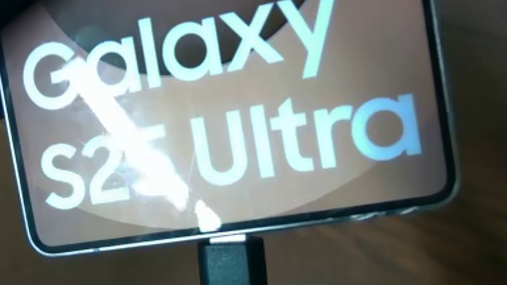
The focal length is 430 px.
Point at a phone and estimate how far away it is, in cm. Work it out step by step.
Position in the image: (231, 99)
Opposite edges: (4, 109), (439, 56)
Size in pixels = sqrt((439 - 4)**2 + (109 - 56)**2) = 438 px
True size ~ 7.5 cm
Depth = focal length * true size / size in pixels = 430 * 7.5 / 438 = 7.4 cm
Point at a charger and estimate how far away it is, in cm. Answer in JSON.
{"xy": [233, 281], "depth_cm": 7.8}
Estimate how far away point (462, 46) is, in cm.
35.1
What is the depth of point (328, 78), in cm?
7.1
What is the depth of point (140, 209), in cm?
7.6
